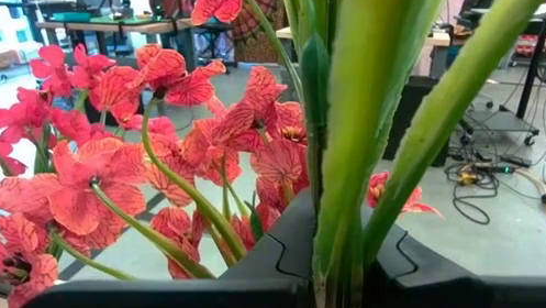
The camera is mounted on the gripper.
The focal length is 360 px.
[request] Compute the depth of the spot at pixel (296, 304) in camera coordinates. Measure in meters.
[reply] about 0.03 m
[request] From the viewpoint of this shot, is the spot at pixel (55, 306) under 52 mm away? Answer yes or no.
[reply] yes
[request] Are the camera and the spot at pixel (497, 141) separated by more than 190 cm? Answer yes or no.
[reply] yes
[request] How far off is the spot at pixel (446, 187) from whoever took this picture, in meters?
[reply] about 2.20 m
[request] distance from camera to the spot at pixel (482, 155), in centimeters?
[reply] about 252 cm
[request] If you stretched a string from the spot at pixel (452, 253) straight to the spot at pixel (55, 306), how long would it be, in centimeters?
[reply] about 193 cm
